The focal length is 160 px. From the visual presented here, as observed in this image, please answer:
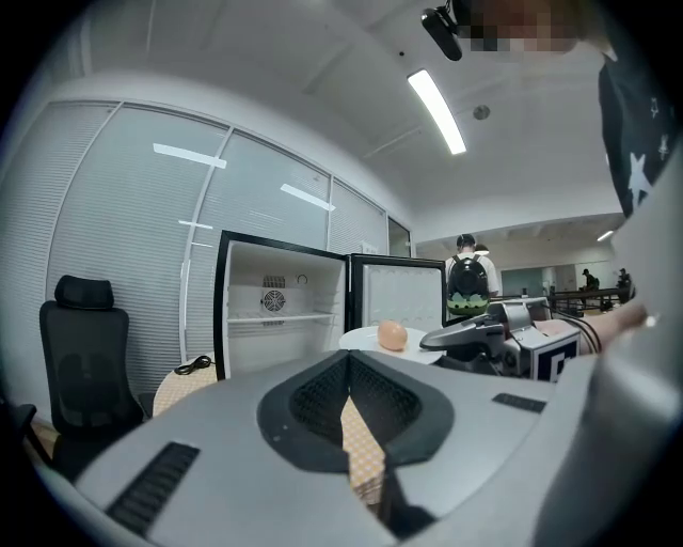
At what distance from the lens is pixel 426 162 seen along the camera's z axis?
2587 millimetres

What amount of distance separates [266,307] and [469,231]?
10.490ft

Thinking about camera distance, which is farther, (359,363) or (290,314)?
(290,314)

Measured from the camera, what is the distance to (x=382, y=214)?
230.6 centimetres

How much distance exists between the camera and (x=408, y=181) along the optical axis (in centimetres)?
311.0

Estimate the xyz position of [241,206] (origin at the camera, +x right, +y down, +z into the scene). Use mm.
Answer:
(-733, -482, 1003)

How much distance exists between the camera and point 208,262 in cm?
84.5

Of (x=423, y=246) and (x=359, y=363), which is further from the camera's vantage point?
(x=423, y=246)

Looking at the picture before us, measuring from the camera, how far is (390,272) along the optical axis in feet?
1.89

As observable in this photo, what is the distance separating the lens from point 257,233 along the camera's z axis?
1.08 m

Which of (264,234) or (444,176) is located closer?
(264,234)

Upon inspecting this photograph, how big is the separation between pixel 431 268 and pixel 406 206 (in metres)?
2.74

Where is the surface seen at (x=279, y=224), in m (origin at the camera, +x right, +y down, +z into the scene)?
(-0.512, -0.387, 1.203)

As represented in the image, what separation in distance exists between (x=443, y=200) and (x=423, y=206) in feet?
1.39

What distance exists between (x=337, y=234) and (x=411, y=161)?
2438mm

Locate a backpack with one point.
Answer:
(466, 287)

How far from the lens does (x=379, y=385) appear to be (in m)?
0.08

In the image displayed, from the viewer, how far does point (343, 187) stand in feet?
5.77
